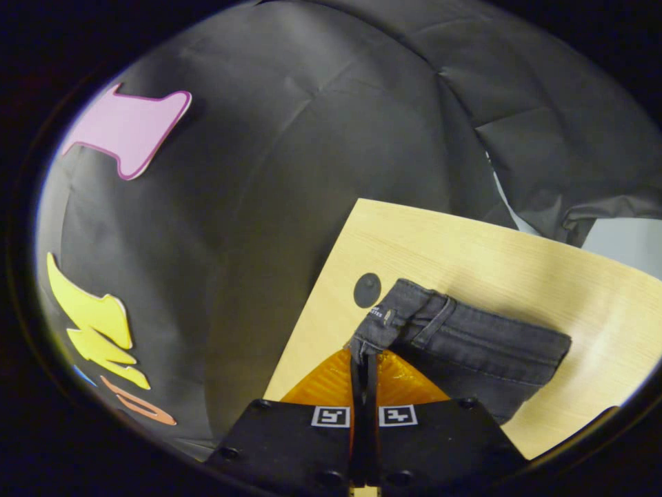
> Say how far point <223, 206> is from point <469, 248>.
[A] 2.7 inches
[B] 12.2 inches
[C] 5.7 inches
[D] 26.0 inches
[B] 12.2 inches
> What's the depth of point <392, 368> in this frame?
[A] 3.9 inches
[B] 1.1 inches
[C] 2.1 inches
[A] 3.9 inches
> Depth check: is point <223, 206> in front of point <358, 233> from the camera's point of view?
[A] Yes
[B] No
[A] Yes
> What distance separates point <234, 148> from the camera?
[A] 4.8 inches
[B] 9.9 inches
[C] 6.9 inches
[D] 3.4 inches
[B] 9.9 inches
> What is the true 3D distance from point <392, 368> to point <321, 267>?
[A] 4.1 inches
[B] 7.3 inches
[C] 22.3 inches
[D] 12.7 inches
[D] 12.7 inches
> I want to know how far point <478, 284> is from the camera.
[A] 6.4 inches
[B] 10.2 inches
[A] 6.4 inches
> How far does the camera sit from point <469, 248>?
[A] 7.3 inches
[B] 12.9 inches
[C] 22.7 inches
[A] 7.3 inches
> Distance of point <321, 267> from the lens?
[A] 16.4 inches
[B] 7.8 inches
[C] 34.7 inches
[A] 16.4 inches
